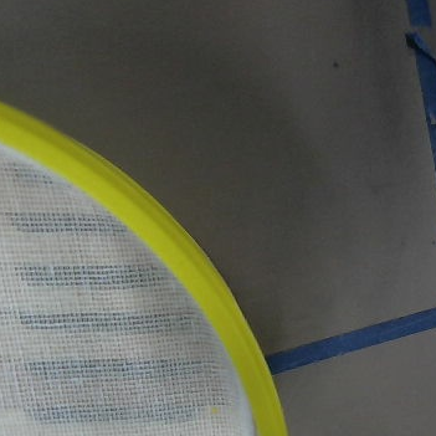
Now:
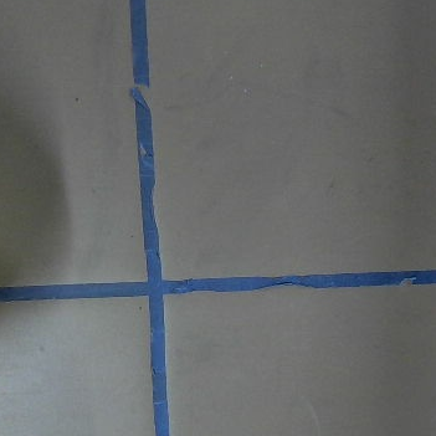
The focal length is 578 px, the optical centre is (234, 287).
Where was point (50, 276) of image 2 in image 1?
[331, 324]
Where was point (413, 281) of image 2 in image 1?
out of view
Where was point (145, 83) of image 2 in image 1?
[426, 23]
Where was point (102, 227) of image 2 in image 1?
[392, 240]
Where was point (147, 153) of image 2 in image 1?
out of view
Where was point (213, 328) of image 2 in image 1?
out of view
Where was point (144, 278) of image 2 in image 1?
out of view
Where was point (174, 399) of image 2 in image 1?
out of view
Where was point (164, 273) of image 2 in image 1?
out of view
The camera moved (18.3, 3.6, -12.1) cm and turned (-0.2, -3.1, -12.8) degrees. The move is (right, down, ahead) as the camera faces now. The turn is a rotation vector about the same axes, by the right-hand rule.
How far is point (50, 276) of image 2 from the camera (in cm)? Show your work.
Match in image 1: (331, 324)
Lens distortion: small
Without the rotation = (331, 324) rotated by (0.2, 3.1, 12.8) degrees = (353, 347)
Shift in x = 353 - 50 = 303 px
Pixels from centre = 353 - 234 = 119 px
Depth = (focal length * move right - pixels from centre * move ahead) / shift = (578 * 18.3 - 119 * (-12.1)) / 303 = (10577.4 - (-1439.9)) / 303 = 12017.3 / 303 = 39.7 cm
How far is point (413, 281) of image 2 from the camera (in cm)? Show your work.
Match in image 1: out of view, so can't triangulate
Depth by eye ~ 40.9 cm
